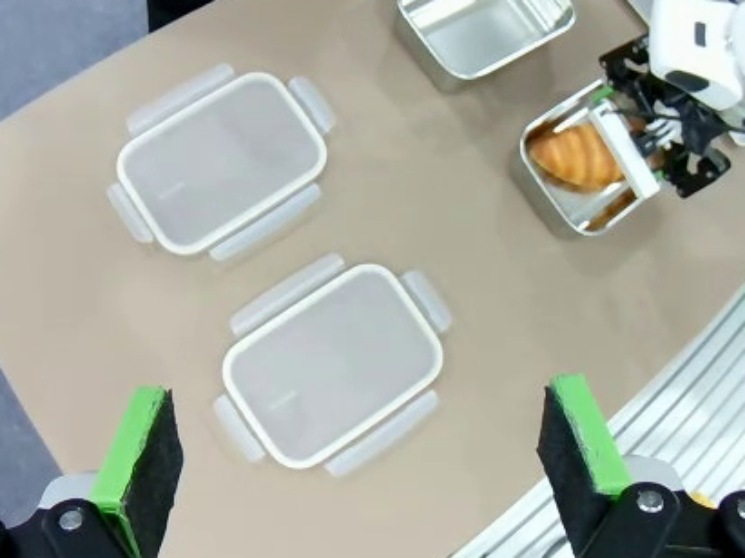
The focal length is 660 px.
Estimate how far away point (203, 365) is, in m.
0.574
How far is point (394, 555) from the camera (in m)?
0.553
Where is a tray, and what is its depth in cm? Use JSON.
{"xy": [483, 8], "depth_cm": 72.4}
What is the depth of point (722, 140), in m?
0.742
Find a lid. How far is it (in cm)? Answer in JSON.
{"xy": [347, 355], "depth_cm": 59.6}
